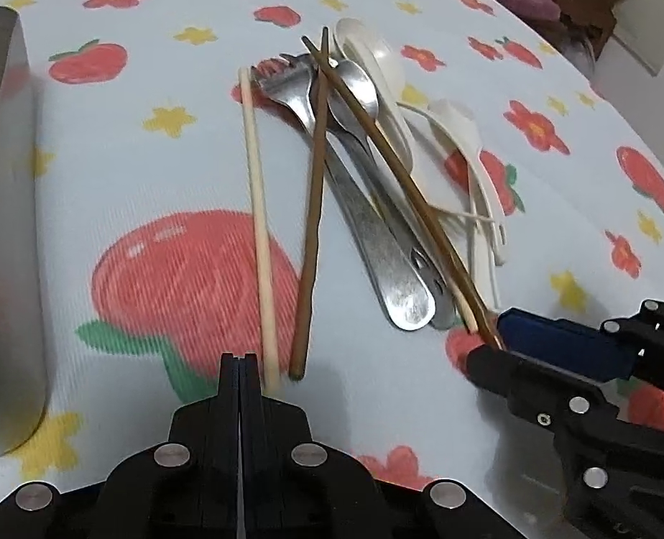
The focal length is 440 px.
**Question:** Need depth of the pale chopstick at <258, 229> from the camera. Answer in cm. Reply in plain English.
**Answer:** It's about 17.7 cm away.

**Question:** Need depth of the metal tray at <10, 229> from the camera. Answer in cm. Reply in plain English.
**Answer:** It's about 10.9 cm away.

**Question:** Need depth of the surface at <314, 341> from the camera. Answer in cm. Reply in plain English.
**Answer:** It's about 15.8 cm away.

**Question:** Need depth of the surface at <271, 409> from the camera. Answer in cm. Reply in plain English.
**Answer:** It's about 10.0 cm away.

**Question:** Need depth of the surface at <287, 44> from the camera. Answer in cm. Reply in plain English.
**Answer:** It's about 26.7 cm away.

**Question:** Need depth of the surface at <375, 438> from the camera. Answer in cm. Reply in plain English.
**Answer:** It's about 14.5 cm away.

